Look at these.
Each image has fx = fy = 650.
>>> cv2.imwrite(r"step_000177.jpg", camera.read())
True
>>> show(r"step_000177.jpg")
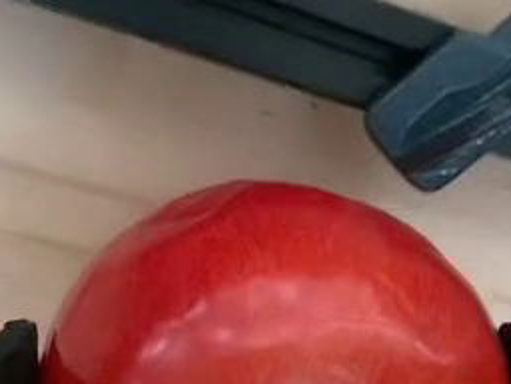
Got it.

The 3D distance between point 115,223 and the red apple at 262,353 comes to 6.9 centimeters.
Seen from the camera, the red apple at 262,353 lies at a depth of 7.9 centimeters.
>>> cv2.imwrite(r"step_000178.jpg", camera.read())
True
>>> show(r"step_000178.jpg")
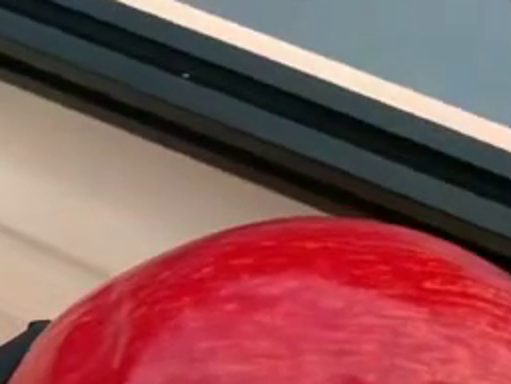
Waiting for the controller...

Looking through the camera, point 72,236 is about 14.4 centimeters away.
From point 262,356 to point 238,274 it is 1.0 centimeters.
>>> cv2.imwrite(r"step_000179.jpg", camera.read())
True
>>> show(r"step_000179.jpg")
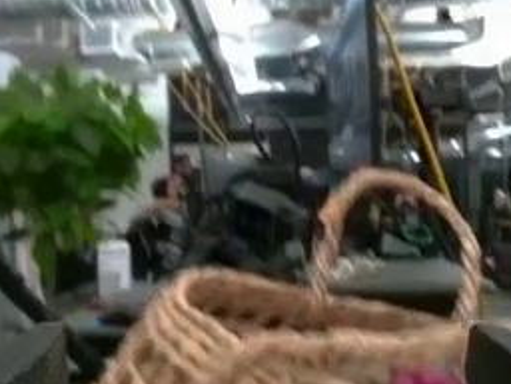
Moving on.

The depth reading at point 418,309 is 105.4 centimeters.
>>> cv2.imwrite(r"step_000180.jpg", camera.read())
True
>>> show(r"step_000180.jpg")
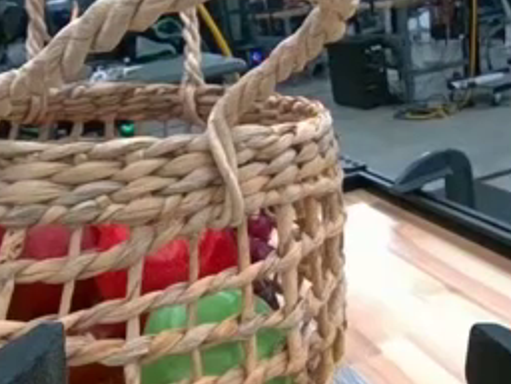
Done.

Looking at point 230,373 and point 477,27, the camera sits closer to point 230,373.
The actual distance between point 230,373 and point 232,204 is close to 6.7 centimeters.
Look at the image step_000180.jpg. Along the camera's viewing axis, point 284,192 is 27.5 centimeters out.
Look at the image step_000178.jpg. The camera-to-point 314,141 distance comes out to 14.5 centimeters.
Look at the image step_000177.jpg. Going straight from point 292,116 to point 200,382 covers 7.5 centimeters.
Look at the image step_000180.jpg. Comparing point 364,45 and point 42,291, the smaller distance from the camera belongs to point 42,291.
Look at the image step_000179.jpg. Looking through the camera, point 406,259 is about 143.0 centimeters away.
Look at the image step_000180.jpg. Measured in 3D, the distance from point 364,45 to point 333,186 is 511.3 centimeters.
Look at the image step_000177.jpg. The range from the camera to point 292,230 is 8.7 centimeters.
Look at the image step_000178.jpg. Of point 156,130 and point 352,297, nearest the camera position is point 352,297.
